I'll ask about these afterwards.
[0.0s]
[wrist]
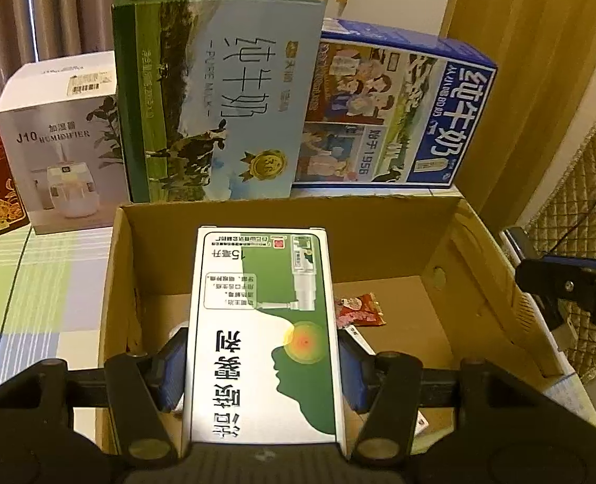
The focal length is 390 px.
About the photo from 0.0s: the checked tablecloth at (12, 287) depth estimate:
362 mm
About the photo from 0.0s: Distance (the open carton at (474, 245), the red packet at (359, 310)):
141 mm
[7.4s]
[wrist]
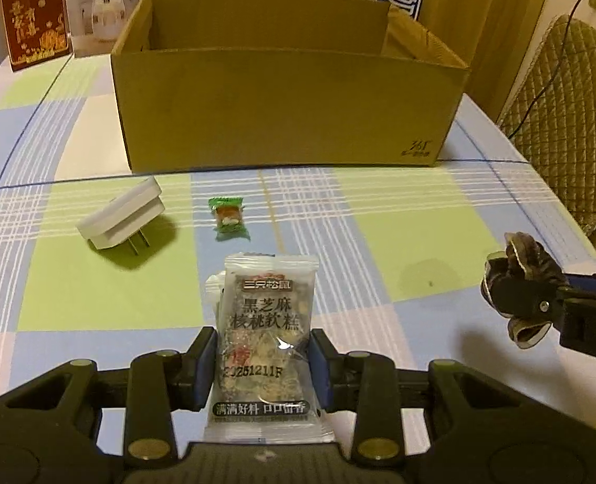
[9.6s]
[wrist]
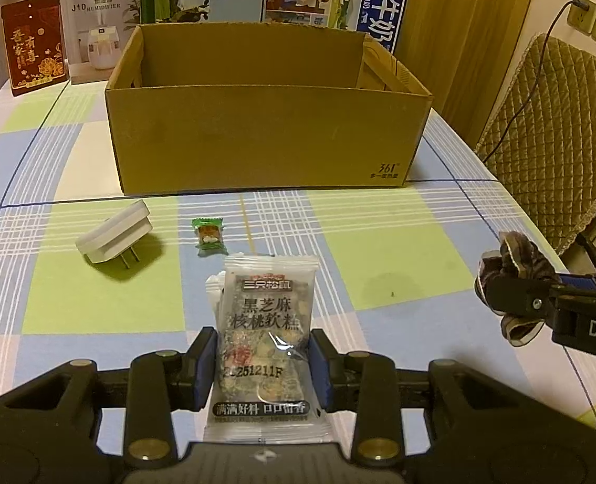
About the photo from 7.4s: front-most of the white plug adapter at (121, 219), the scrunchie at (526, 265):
The scrunchie
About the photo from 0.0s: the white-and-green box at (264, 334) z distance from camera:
137 mm
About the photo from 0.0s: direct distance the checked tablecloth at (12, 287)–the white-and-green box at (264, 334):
387 mm
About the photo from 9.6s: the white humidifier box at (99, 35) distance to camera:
523 mm
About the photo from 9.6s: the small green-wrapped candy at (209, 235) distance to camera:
368 mm
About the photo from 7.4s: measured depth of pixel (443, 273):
337 mm
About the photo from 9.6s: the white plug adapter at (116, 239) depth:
305 mm
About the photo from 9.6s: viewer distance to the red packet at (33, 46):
491 mm
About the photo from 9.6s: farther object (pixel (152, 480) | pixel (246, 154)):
Pixel (246, 154)
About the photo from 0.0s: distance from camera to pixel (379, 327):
419 mm
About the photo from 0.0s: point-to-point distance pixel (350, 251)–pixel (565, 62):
697 mm
